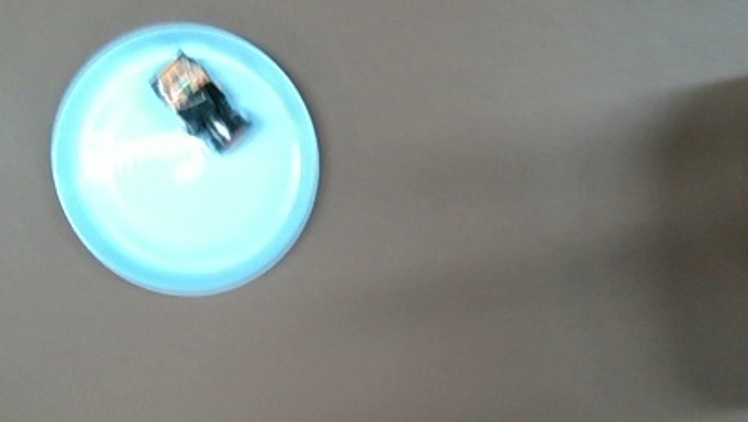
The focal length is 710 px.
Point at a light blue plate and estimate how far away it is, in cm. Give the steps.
Location: (178, 215)
Opposite edges: (185, 24), (185, 294)
Size in the image = 294 − 24 = 270 px
Physical size ≈ 18.8 cm
Depth = focal length × physical size ÷ size in the image = 710 × 18.8 ÷ 270 = 49.4 cm
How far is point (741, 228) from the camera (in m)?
0.540
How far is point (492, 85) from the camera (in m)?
0.516
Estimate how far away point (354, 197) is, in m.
0.524
